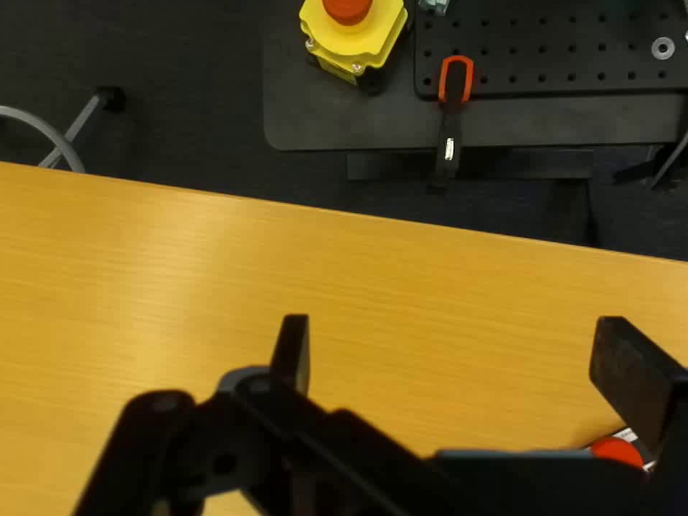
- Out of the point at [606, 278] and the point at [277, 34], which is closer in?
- The point at [606, 278].
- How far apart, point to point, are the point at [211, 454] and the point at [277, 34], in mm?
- Approximately 487 mm.
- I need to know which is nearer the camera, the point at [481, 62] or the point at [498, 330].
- The point at [498, 330].
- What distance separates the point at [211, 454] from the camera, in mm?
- Approximately 111 mm.
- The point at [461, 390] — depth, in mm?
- Approximately 412 mm.
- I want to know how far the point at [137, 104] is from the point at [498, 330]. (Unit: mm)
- Approximately 1242 mm.
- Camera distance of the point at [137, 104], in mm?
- Approximately 1367 mm.
